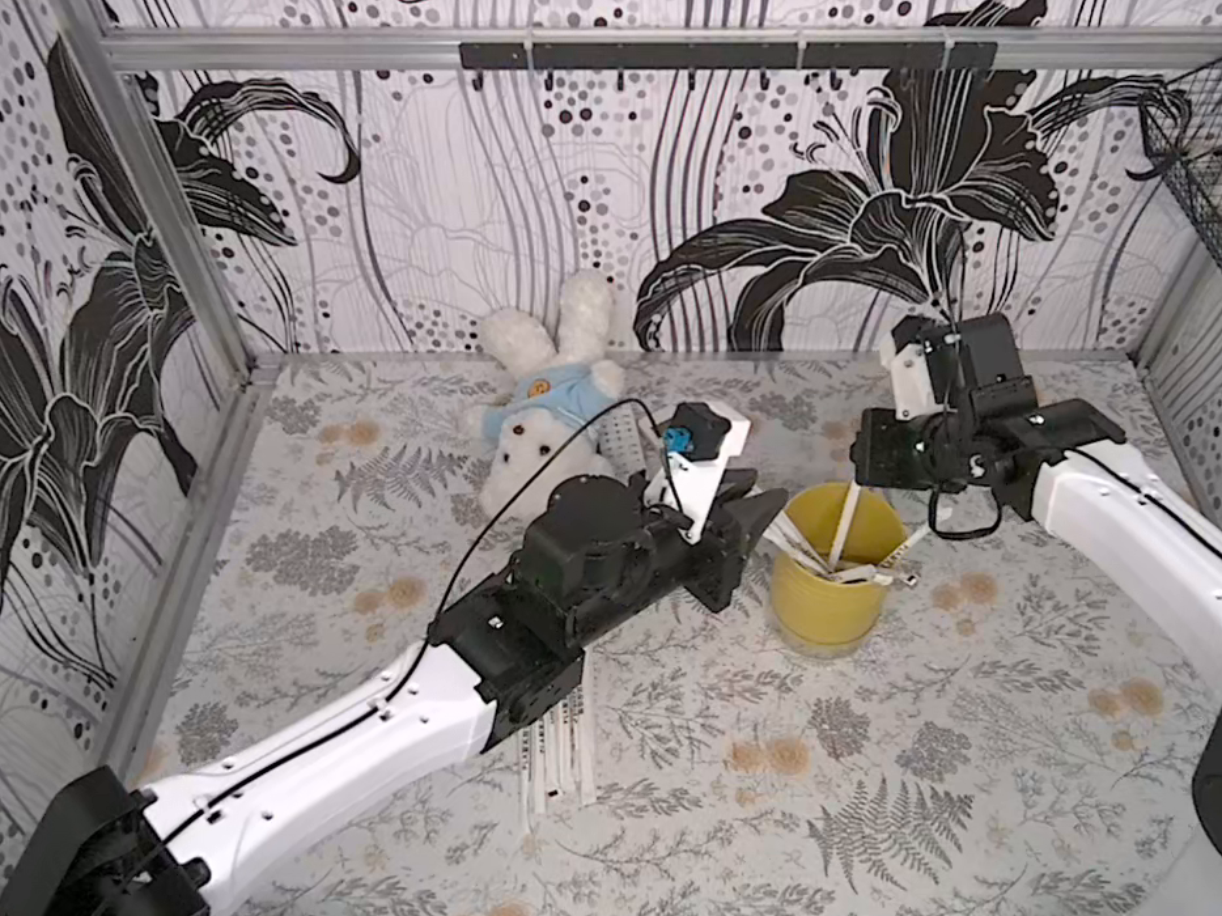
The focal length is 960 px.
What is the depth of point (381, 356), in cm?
126.4
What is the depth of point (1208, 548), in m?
0.53
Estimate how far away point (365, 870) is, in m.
0.84
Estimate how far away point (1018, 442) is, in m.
0.63
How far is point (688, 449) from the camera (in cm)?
61.6
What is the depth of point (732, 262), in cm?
118.8
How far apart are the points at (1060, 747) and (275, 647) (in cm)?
78.3
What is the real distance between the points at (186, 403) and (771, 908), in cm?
87.2
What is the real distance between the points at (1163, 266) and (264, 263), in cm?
110.1
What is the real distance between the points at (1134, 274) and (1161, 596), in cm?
78.5
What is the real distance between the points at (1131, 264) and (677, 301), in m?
0.56
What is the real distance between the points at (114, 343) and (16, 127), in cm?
24.2
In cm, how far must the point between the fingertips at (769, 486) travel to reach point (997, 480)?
16.8
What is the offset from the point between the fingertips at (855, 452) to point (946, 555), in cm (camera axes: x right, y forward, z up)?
13.1, 14.0, -11.4
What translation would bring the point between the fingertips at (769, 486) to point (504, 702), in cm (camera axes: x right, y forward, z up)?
-17.7, -17.8, -11.8
